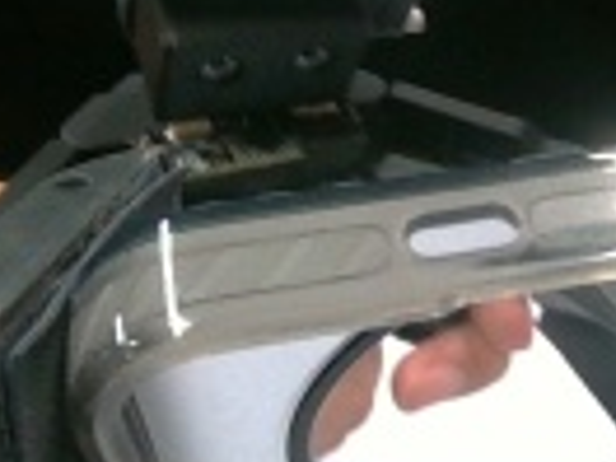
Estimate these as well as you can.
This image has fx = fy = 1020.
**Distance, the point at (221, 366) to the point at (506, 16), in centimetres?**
approx. 113.6 cm

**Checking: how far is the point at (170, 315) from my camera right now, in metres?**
approx. 0.069 m

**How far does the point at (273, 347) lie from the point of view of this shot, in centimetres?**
approx. 7.6 cm

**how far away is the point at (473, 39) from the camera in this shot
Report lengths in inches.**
approx. 45.6 in

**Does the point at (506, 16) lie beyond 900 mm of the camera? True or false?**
true

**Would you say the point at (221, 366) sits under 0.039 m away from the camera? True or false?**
false

